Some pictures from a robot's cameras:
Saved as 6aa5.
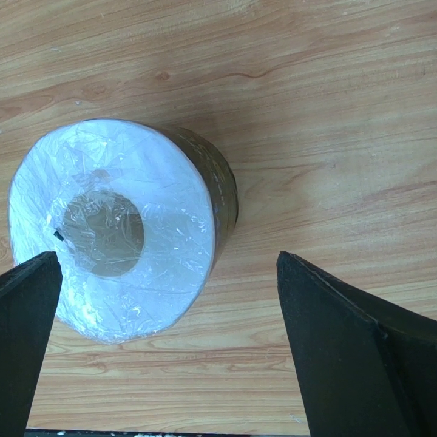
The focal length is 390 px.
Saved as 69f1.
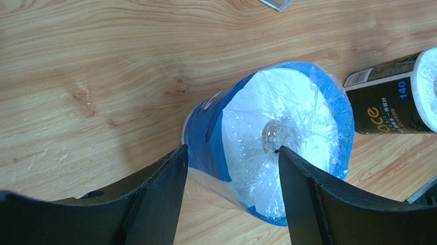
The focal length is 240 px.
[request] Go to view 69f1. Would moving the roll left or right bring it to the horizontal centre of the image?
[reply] Left
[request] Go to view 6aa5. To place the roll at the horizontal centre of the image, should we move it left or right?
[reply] Right
